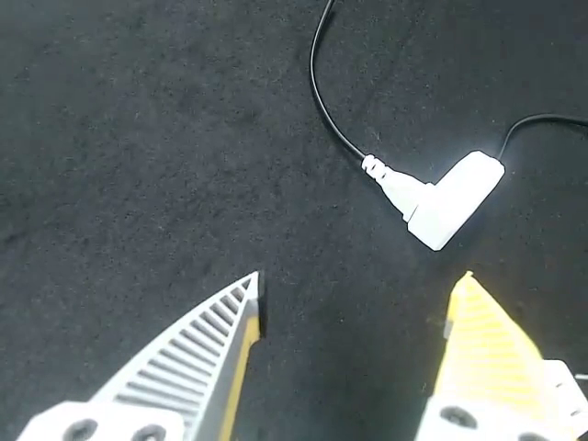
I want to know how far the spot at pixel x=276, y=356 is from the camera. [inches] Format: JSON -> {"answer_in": 7.5}
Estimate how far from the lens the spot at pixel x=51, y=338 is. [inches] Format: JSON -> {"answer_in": 7.2}
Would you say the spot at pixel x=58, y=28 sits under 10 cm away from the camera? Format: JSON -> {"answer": false}
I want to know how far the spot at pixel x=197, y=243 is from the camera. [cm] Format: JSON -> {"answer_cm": 20.4}
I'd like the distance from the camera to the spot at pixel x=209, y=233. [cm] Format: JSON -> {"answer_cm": 20.6}
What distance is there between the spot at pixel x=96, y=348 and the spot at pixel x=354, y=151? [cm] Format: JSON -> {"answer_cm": 15.9}
